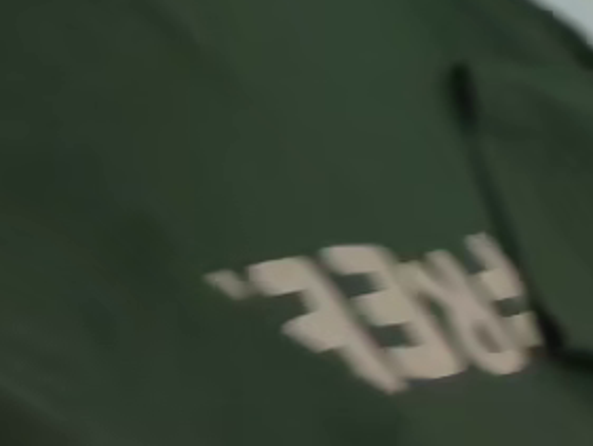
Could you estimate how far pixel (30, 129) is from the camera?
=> around 35 centimetres
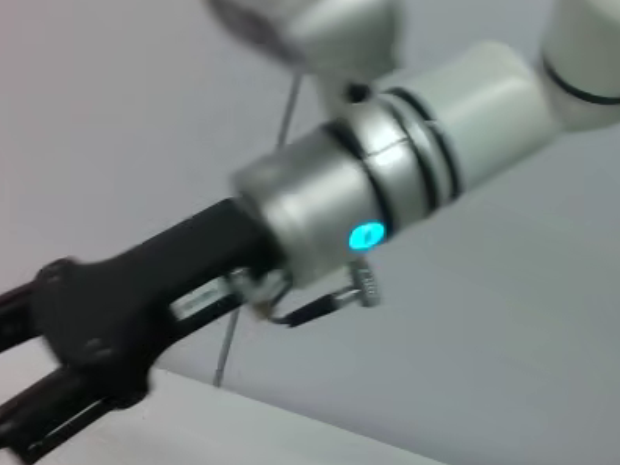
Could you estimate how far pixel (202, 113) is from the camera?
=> around 80 centimetres
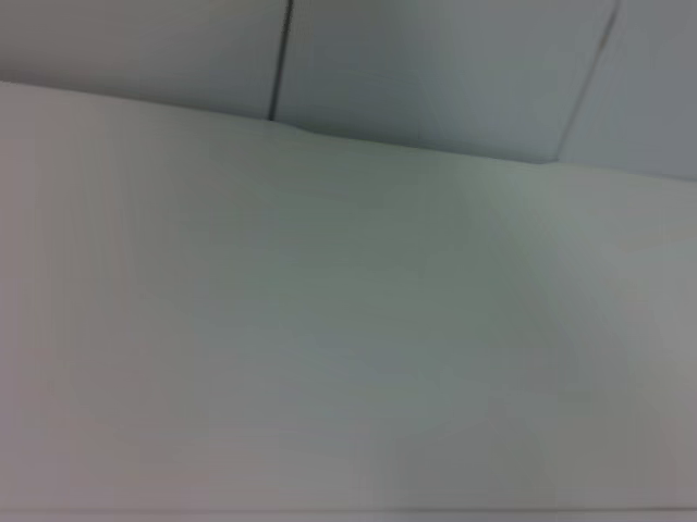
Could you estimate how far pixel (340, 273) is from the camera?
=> around 53 centimetres
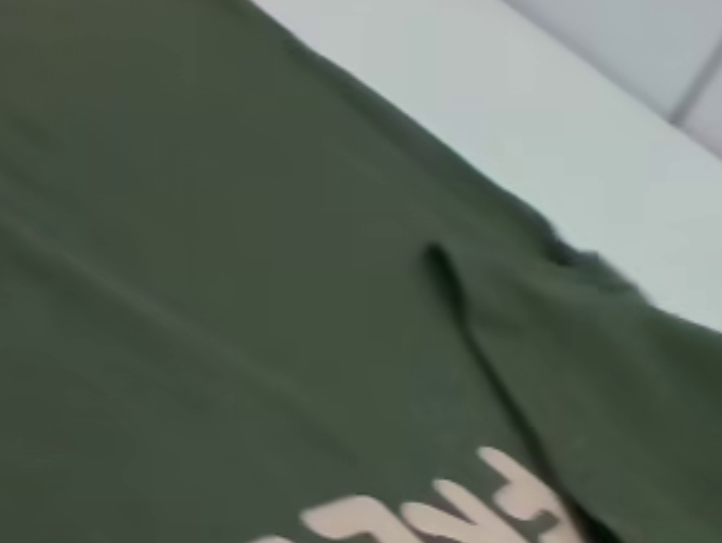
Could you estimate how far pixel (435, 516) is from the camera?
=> around 44 centimetres
